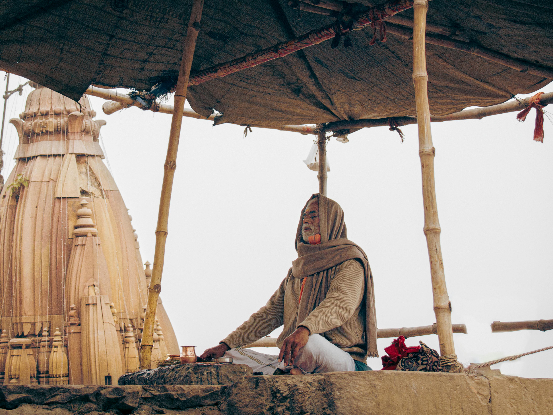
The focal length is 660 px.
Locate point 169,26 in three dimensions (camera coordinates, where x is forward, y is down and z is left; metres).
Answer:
(5.17, -1.44, 0.85)

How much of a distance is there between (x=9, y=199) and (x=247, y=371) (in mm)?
9987

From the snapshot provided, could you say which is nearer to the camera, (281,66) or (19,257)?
(281,66)

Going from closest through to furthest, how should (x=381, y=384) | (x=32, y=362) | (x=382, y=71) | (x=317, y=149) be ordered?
(x=381, y=384) < (x=382, y=71) < (x=317, y=149) < (x=32, y=362)

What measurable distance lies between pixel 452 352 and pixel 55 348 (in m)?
8.71

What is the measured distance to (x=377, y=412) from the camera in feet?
8.56

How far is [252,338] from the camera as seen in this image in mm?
4387

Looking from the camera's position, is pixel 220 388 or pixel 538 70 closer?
pixel 220 388

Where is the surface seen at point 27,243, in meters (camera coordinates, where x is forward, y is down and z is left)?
(11.37, 0.64, 4.38)

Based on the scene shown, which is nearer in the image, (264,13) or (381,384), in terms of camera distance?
(381,384)

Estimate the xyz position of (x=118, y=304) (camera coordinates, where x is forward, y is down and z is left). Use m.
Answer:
(11.63, 1.72, 2.82)

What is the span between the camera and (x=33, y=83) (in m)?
13.2

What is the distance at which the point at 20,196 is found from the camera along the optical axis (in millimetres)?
11827

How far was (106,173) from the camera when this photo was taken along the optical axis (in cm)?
1284

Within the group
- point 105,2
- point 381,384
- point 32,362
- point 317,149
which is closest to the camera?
point 381,384

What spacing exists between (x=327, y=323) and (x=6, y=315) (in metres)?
9.21

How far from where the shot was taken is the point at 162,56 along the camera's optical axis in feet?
17.8

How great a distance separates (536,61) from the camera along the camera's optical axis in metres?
5.49

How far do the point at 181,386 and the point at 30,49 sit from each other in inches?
129

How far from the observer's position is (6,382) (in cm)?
991

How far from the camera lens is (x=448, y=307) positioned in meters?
3.17

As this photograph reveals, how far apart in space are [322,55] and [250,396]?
144 inches

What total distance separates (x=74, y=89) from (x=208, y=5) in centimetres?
135
